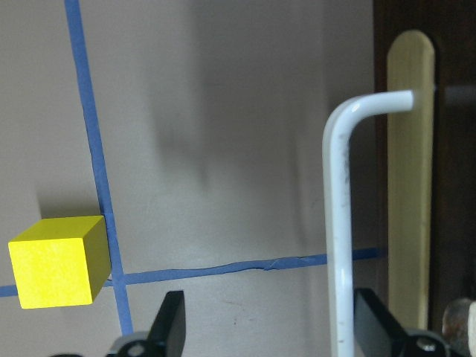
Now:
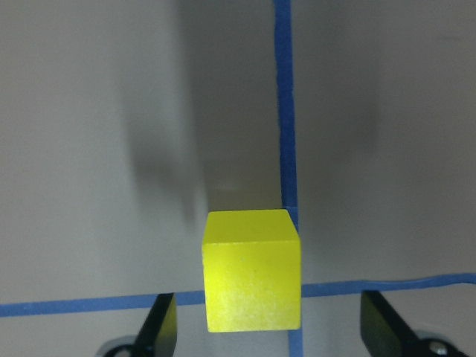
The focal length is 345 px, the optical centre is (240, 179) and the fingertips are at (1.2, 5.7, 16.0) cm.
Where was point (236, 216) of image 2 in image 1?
[58, 221]
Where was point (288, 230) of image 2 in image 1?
[83, 230]
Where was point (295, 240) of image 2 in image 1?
[80, 237]
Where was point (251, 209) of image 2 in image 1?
[75, 216]
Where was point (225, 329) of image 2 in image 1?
[36, 306]
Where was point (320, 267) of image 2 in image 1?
[136, 260]
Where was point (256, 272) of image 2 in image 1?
[52, 262]
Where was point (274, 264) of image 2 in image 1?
[65, 255]
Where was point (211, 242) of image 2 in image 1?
[17, 240]
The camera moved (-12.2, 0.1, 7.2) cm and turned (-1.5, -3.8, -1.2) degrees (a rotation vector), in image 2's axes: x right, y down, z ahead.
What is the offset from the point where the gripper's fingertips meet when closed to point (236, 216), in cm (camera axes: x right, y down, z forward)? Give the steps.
Same point in image 1: (58, 221)
Lens distortion: small
Corrected for the turn = (58, 221) rotated by (1.5, 3.8, 1.2) degrees = (86, 207)
Disparity in x = 86 - 236 = -150 px
Pixels from centre = 86 - 240 = -154 px
Depth = (focal length * move right - pixels from centre * move ahead) / disparity = (345 * (-12.2) - (-154) * 7.2) / (-150) = (-4209 - (-1108.8)) / (-150) = -3100.2 / (-150) = 20.7 cm
Right of the camera = (x - centre x) * depth / focal length = (236 - 240) * 20.7 / 345 = -0.2 cm
Down from the camera = (y - centre y) * depth / focal length = (216 - 179) * 20.7 / 345 = 2.2 cm
From the fingertips = (right, down, depth) - fingertips = (-0.2, 2.2, 20.7) - (1.2, 5.7, 16.0) = (-1.4, -3.5, 4.7) cm
Would the fingertips close on that exact spot? no
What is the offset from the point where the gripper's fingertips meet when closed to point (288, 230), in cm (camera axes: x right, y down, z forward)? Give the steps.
Same point in image 1: (83, 230)
Lens distortion: small
Corrected for the turn = (83, 230) rotated by (1.5, 3.8, 1.2) degrees = (109, 217)
Disparity in x = 109 - 288 = -179 px
Pixels from centre = 109 - 240 = -131 px
Depth = (focal length * move right - pixels from centre * move ahead) / disparity = (345 * (-12.2) - (-131) * 7.2) / (-179) = (-4209 - (-943.2)) / (-179) = -3265.8 / (-179) = 18.2 cm
Right of the camera = (x - centre x) * depth / focal length = (288 - 240) * 18.2 / 345 = 2.5 cm
Down from the camera = (y - centre y) * depth / focal length = (230 - 179) * 18.2 / 345 = 2.7 cm
From the fingertips = (right, down, depth) - fingertips = (2.5, 2.7, 18.2) - (1.2, 5.7, 16.0) = (1.3, -3.0, 2.2) cm
Would the fingertips close on that exact spot? no
